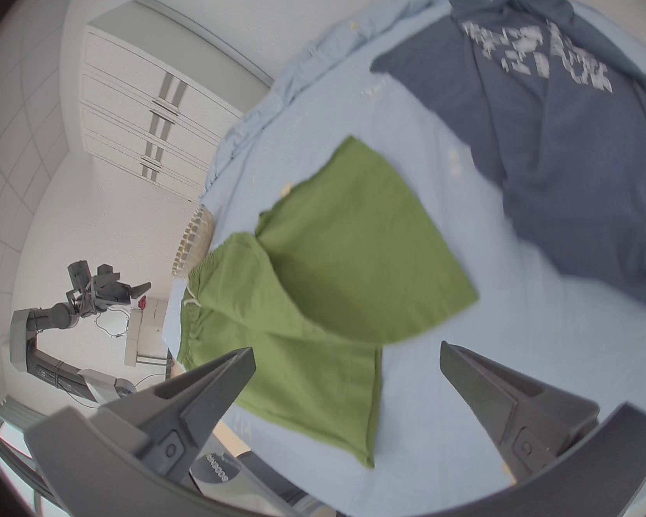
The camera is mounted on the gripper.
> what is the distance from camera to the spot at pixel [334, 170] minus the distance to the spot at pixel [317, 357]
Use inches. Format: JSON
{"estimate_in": 2.8}
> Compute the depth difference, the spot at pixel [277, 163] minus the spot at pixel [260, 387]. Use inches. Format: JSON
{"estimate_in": 8.5}
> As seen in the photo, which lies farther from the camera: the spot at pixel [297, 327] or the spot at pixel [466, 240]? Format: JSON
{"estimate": "spot at pixel [297, 327]"}
